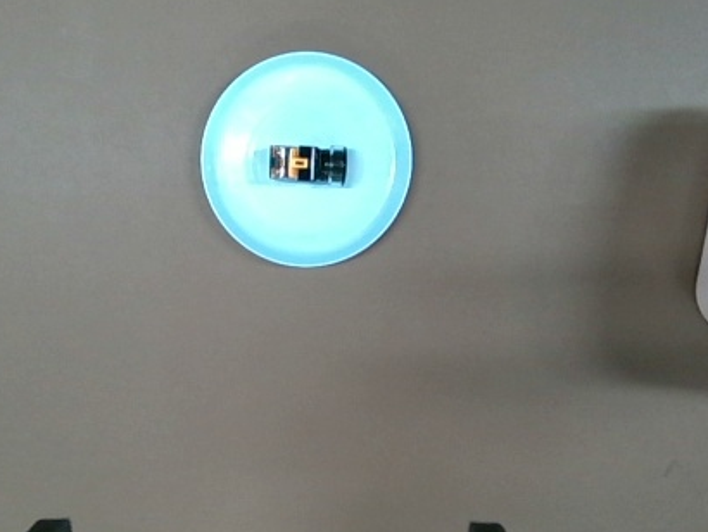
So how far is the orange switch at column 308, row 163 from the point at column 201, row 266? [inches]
about 5.5 in

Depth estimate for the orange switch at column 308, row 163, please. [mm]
about 573 mm

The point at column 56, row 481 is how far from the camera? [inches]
about 24.7 in

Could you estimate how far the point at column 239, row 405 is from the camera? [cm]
about 62.9 cm

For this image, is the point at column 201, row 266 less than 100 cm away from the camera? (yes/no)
yes

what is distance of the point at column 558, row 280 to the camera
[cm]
about 63.3 cm

